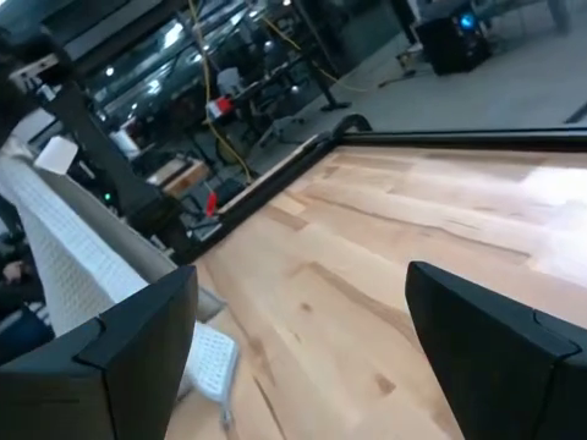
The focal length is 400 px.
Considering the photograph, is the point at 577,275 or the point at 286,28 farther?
the point at 286,28

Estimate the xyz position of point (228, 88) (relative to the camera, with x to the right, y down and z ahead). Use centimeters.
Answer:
(-71.6, -143.1, 430.3)

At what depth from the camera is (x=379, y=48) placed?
4.91 m

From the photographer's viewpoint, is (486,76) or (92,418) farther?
(486,76)

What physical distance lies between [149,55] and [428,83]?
9.006 ft

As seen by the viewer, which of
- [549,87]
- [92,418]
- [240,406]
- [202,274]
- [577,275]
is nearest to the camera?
[92,418]

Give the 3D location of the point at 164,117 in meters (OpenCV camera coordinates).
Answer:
(-1.374, -1.085, 4.164)

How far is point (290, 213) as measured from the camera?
0.67 meters

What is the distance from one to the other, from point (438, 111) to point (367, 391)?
3088mm

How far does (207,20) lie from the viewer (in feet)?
13.43

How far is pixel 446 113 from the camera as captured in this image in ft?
9.63

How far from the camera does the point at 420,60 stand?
4347 millimetres

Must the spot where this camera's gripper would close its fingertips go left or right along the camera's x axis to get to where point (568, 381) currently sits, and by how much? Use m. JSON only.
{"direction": "right", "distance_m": 0.035}

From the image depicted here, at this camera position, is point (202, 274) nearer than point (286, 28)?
Yes

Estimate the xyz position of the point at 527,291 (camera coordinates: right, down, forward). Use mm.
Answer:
(164, 50, 287)

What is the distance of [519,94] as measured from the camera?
2.51 metres

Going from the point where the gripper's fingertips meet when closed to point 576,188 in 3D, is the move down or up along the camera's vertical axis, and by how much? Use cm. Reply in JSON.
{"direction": "up", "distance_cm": 4.4}

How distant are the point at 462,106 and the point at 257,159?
2.38 m

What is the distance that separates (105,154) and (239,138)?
154.96 inches

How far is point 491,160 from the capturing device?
1.473 feet

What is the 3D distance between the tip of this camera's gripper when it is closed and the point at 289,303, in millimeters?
345

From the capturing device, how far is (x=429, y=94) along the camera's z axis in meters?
3.45

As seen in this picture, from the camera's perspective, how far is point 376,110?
398.7cm

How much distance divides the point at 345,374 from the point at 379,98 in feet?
13.99

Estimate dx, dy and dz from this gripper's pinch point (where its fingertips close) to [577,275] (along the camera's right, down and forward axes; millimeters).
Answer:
(186, 19, 166)

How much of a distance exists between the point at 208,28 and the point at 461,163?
4.26 m

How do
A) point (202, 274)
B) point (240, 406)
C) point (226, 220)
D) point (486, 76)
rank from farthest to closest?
point (486, 76), point (226, 220), point (202, 274), point (240, 406)
